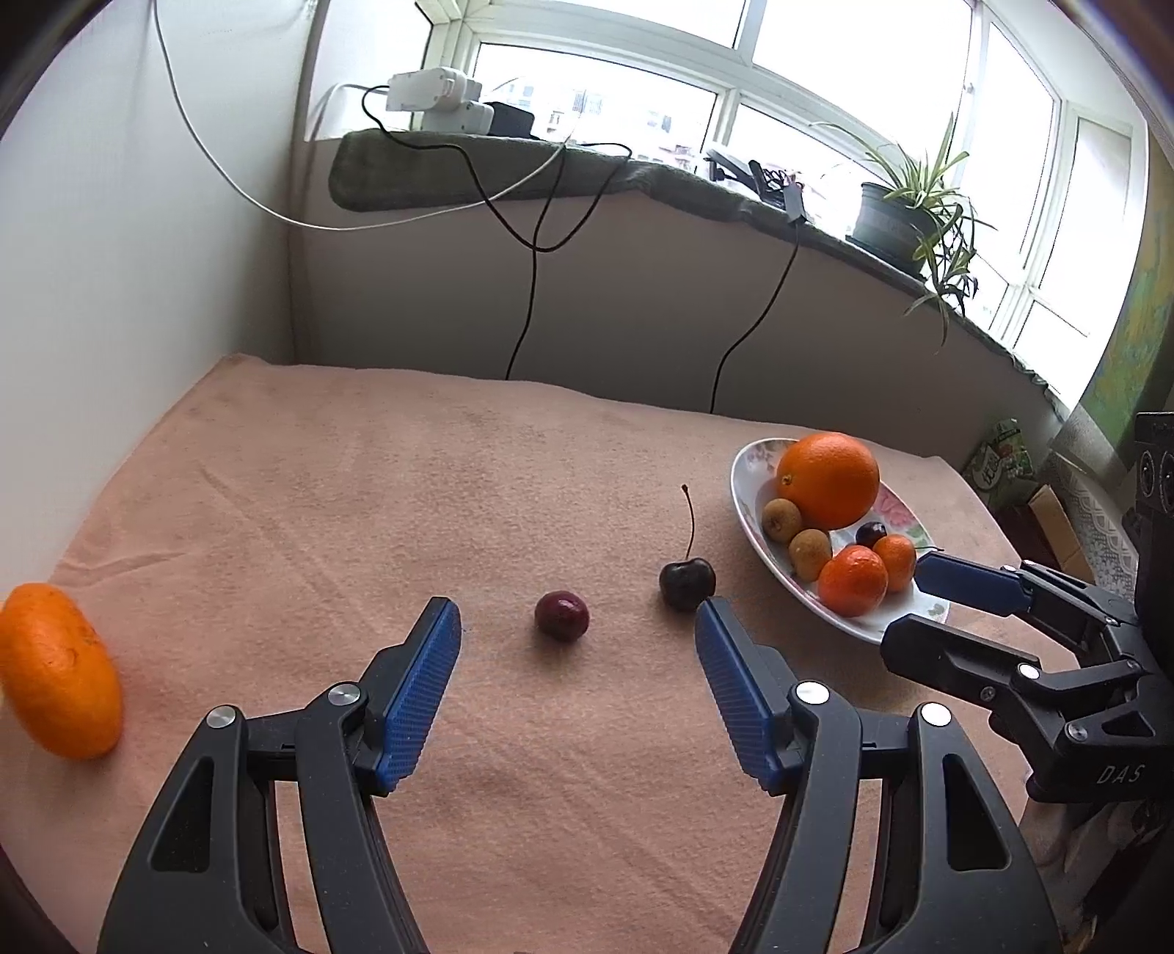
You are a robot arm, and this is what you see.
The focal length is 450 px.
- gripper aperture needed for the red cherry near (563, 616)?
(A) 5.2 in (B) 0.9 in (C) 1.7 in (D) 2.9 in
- (B) 0.9 in
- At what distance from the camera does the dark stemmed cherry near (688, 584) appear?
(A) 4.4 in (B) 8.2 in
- (B) 8.2 in
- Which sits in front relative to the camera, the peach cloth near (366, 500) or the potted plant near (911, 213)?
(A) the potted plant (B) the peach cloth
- (B) the peach cloth
